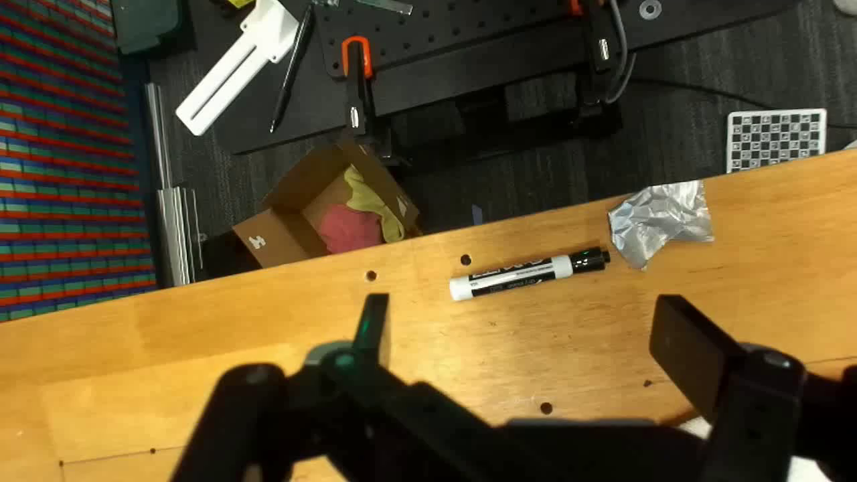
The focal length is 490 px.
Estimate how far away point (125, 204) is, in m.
1.145
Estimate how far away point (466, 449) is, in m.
0.080
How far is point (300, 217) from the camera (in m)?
1.049
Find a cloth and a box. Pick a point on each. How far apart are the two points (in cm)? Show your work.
Cloth: at (349, 228), depth ≈ 104.8 cm
Box: at (278, 235), depth ≈ 96.1 cm
Offset in the image plane ≈ 12.7 cm
Depth offset = 104.8 - 96.1 = 8.7 cm
Total distance = √(offset in the image plane² + depth offset²) = √(12.7² + 8.7²) = 15.4 cm
